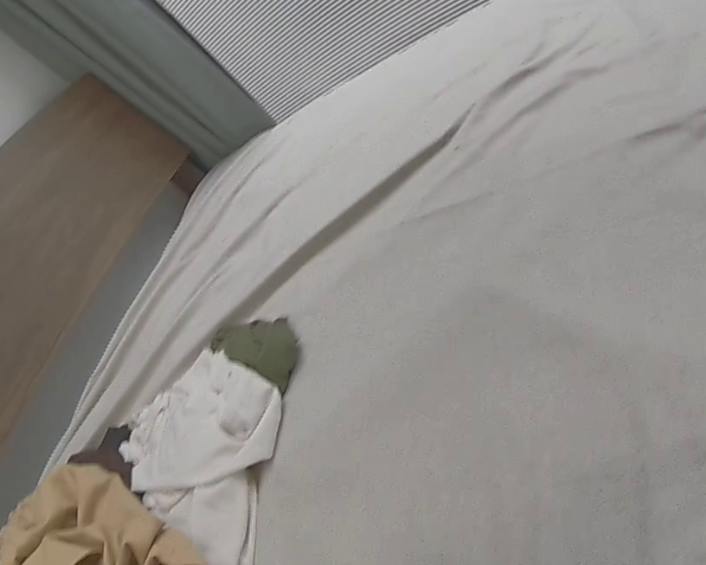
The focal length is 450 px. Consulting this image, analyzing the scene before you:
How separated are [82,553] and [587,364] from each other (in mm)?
401

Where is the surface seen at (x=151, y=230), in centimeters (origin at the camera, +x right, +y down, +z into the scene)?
(-54.6, -15.6, 116.7)

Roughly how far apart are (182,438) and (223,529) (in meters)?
0.11

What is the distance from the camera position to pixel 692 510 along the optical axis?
0.17 metres

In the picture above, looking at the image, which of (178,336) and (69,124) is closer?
(178,336)

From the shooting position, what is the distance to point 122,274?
104.0 cm

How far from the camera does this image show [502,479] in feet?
0.81

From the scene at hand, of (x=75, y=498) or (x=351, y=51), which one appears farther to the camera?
(x=351, y=51)

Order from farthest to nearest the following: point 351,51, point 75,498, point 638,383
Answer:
point 351,51 > point 75,498 > point 638,383

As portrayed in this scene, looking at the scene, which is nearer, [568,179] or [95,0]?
[568,179]

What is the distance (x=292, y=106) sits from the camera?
125.1 centimetres

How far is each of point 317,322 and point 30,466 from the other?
71.8cm

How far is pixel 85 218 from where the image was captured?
97.5cm

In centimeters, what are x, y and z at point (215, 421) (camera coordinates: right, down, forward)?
(-12.8, 12.9, 39.2)

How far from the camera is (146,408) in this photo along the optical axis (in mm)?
525

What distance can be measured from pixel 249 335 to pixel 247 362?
0.117ft

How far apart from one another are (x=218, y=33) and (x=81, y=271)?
2.407 ft

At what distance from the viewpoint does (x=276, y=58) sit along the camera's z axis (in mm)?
1165

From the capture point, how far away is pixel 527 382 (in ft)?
0.93

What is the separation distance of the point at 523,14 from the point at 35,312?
109.0 centimetres

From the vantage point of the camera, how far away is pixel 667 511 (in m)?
0.18

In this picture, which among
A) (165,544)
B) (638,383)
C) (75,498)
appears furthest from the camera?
(75,498)

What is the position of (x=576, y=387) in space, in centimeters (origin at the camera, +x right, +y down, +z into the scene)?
(13.9, 6.0, 25.9)
